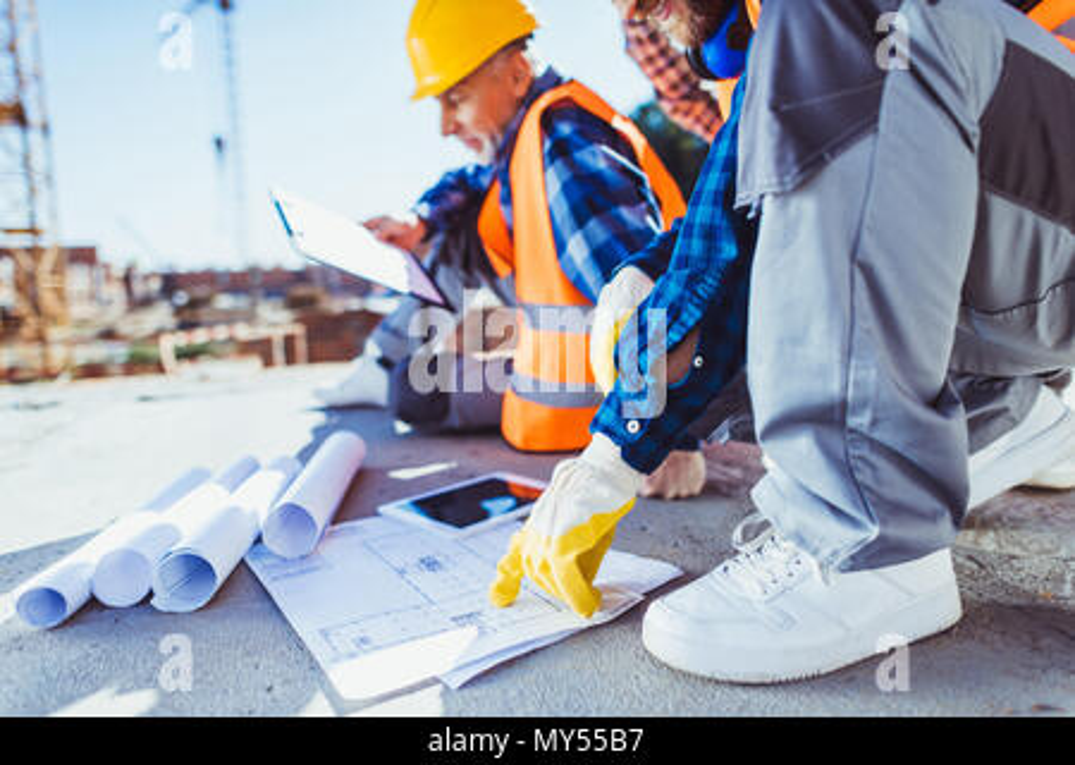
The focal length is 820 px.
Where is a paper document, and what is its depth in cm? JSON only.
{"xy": [424, 606], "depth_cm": 83.3}
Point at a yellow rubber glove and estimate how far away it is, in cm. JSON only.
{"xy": [572, 529], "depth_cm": 76.7}
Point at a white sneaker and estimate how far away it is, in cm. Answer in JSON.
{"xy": [796, 613], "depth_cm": 71.3}
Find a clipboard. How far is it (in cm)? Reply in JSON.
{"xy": [352, 249], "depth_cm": 129.7}
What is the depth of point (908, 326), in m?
0.654
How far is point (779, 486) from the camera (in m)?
0.714
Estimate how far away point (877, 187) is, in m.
0.642
